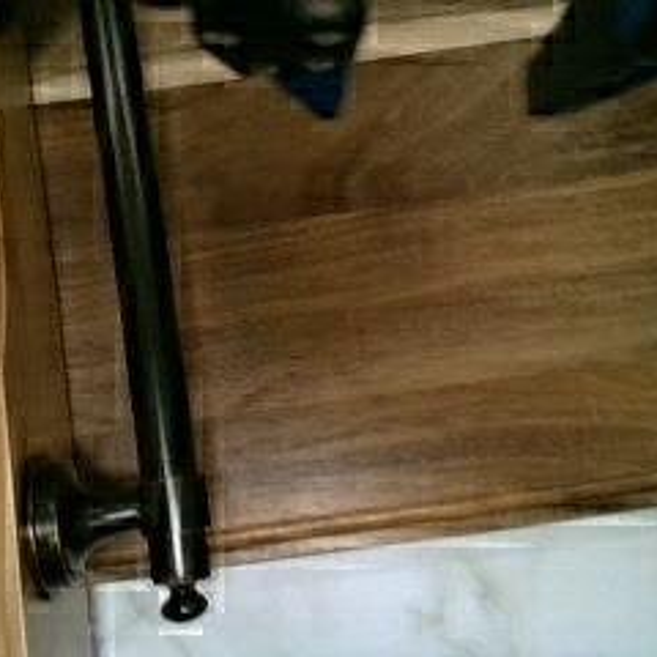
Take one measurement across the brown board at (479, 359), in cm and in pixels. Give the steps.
Physical size ≈ 21.9 cm
Endpoints: (437, 56), (503, 524)
Size in pixels = √((503 − 437)² + (524 − 56)²) = 473 px
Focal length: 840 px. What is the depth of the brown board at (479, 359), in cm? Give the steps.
Depth = focal length × physical size / size in pixels = 840 × 21.9 / 473 = 38.9 cm
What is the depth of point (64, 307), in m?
0.39
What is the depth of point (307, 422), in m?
0.38
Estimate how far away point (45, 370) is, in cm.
34.2
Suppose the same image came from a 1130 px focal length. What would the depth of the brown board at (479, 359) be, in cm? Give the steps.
Depth = focal length × physical size / size in pixels = 1130 × 21.9 / 473 = 52.3 cm
